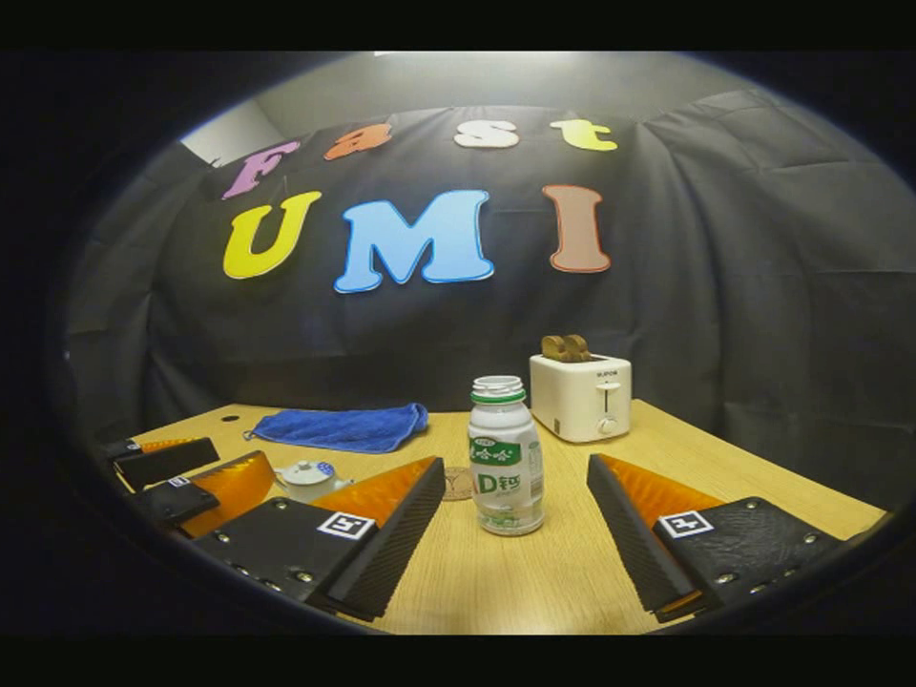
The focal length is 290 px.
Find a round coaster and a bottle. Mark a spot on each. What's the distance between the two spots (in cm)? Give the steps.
Round coaster: pixel (456, 473), depth ≈ 34.6 cm
Bottle: pixel (503, 437), depth ≈ 20.4 cm
Offset in the image plane ≈ 11.3 cm
Depth offset = 34.6 - 20.4 = 14.2 cm
Straight-line distance = √(offset in the image plane² + depth offset²) = √(11.3² + 14.2²) = 18.1 cm
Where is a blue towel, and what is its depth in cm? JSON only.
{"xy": [342, 430], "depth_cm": 44.7}
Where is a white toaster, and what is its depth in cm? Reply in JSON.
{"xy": [579, 389], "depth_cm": 41.0}
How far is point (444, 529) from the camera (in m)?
0.233
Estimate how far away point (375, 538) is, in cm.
6.8
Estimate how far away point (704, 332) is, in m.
0.564
